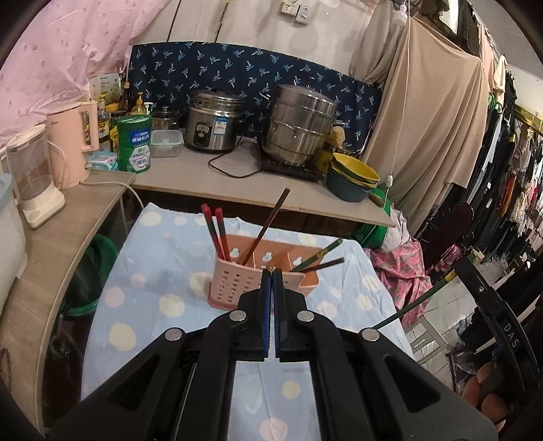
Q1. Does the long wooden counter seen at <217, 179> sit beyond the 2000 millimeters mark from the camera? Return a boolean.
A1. false

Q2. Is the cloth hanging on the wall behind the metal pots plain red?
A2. No, it's dark blue with a pattern.

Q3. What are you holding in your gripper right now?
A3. A long, thin dark object with a blue tint.

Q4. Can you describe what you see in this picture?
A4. A cluttered kitchen-like space has metal pots on a counter, a pinkish box holding long-handled items on a light patterned cloth, clothes hanging at the right, and black gripper parts in the foreground.

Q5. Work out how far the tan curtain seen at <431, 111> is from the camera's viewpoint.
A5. About 864 millimeters.

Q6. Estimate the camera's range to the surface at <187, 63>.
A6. Close to 790 millimeters.

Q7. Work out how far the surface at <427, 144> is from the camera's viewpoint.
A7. Estimated at 991 millimeters.

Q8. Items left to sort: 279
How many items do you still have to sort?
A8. 279 items

